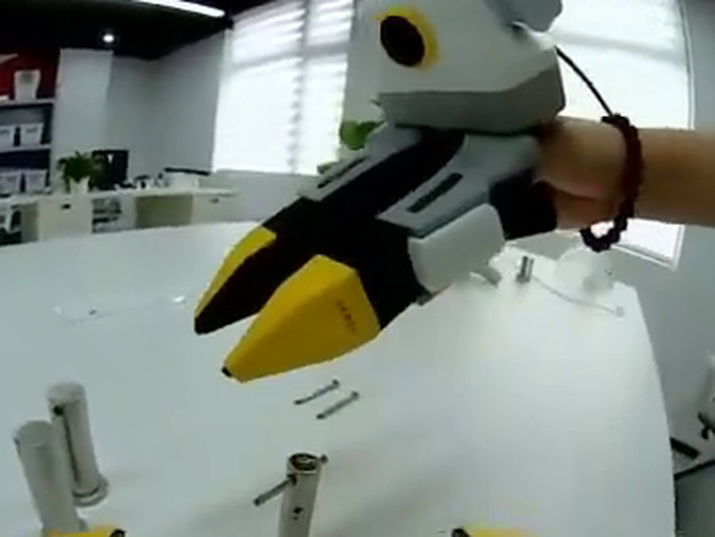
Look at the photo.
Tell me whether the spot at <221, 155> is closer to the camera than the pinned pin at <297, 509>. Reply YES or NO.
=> NO.
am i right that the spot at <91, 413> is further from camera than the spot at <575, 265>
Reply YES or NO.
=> NO.
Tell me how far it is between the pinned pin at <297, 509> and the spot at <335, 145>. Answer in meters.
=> Around 3.27 meters.
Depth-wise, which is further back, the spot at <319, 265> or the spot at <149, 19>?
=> The spot at <149, 19>.
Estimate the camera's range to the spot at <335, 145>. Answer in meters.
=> Around 3.24 meters.
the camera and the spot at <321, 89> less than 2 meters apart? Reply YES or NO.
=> NO.
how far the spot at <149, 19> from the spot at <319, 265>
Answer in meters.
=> Around 5.60 meters.
